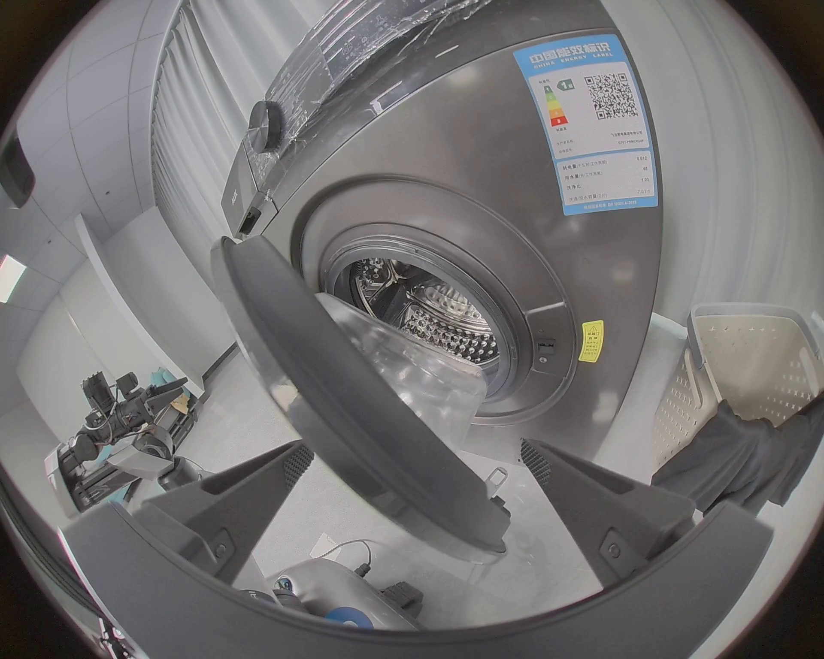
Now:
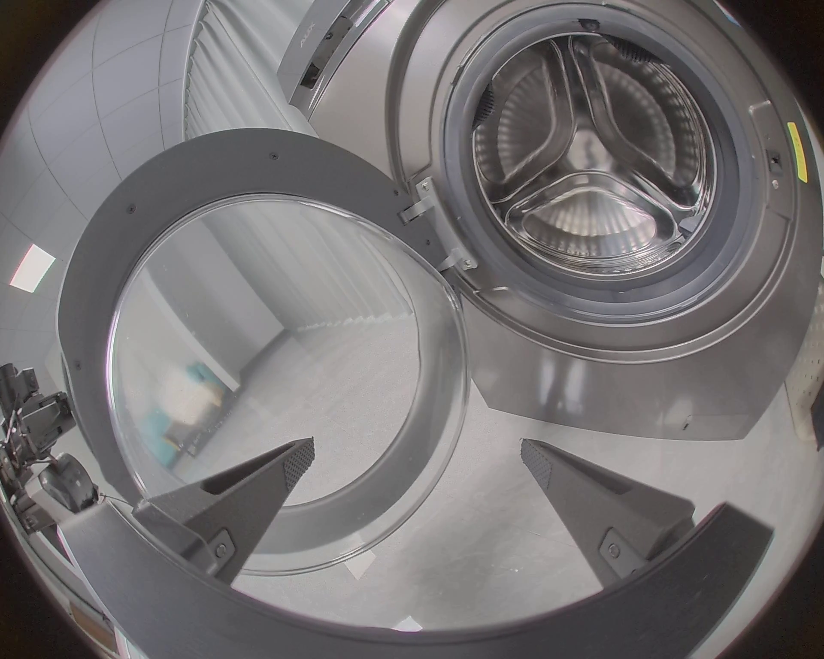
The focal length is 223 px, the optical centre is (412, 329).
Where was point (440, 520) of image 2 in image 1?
[361, 503]
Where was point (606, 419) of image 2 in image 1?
[465, 442]
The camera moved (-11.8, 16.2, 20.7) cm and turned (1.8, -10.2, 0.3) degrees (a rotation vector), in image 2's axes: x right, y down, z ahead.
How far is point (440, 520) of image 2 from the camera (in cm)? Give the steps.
Match in image 1: (361, 503)
Lens distortion: too large to triangulate
Depth ≈ 40.2 cm
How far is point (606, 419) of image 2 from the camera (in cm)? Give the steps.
Match in image 1: (465, 442)
Lens distortion: too large to triangulate
Depth ≈ 31.9 cm
